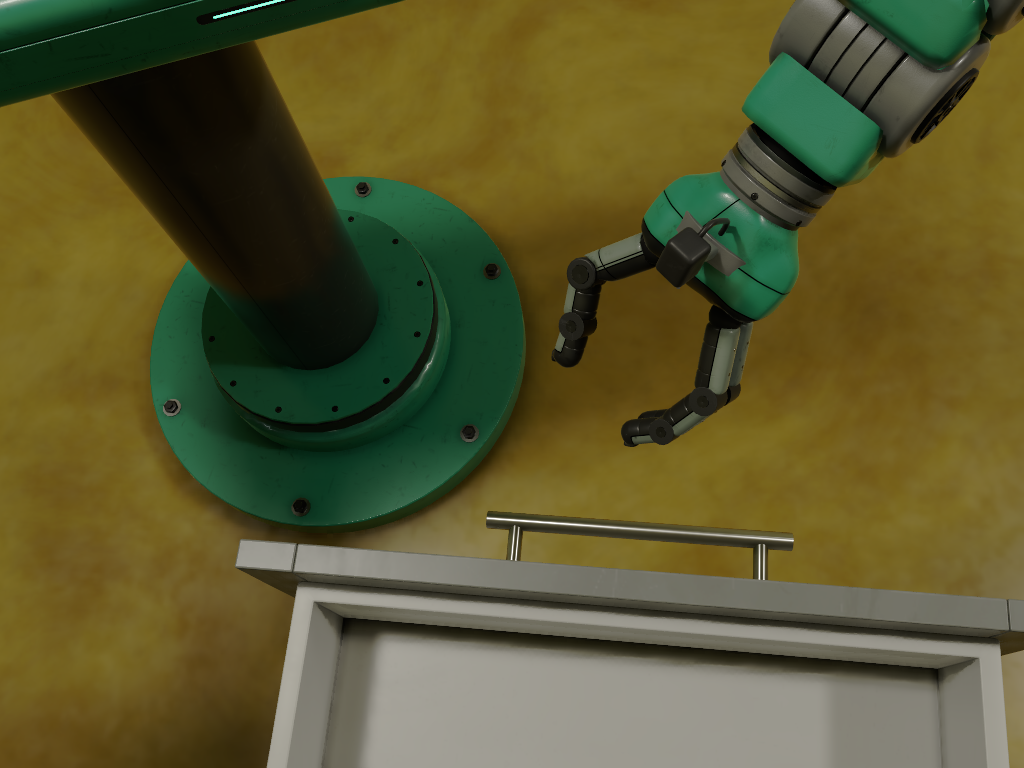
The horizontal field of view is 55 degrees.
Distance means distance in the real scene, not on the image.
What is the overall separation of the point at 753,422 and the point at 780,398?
0.170ft

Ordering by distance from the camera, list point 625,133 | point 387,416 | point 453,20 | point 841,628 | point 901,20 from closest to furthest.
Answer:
1. point 901,20
2. point 841,628
3. point 387,416
4. point 625,133
5. point 453,20

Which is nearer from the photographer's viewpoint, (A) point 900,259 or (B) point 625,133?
(A) point 900,259

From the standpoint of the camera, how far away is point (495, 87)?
157.5 cm

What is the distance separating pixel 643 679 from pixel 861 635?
0.15m

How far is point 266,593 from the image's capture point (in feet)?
4.31

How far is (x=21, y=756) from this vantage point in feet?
4.16

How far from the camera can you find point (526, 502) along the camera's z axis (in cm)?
132.8

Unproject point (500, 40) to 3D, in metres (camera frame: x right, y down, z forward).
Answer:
(-0.019, -0.565, 1.607)

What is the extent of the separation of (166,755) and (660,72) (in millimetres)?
1224

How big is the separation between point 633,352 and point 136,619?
77.3 centimetres

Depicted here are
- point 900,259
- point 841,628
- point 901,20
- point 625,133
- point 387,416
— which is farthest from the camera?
point 625,133

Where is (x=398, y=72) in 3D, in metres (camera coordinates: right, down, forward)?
(-0.186, -0.510, 1.602)

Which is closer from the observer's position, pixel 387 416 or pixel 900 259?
pixel 387 416

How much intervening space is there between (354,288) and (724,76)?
738mm

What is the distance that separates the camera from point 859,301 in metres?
1.39

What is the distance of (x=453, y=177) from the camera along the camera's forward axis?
1522 mm

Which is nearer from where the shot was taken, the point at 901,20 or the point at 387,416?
the point at 901,20

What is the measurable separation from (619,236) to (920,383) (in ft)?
1.54

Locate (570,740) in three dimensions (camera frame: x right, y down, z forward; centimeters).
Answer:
(3.8, 23.2, 63.7)

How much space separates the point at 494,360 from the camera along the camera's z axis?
135.6 centimetres

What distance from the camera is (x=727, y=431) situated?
4.391ft

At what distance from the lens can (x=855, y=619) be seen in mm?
550
